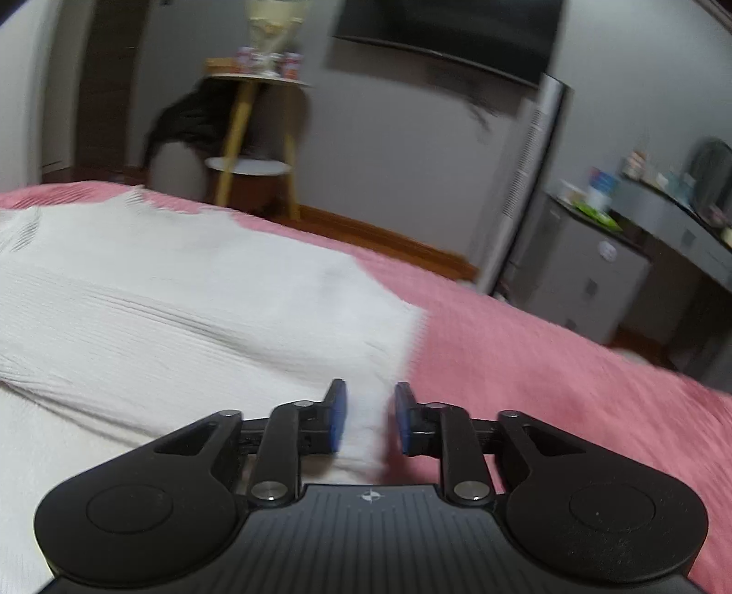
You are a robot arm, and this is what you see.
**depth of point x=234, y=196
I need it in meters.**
1.457 meters

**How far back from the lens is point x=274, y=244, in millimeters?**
256 millimeters

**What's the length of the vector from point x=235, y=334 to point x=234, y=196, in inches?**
59.0 inches

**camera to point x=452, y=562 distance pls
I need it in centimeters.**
3.8 centimeters

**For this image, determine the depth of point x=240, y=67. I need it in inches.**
42.1 inches

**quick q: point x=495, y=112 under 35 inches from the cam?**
no

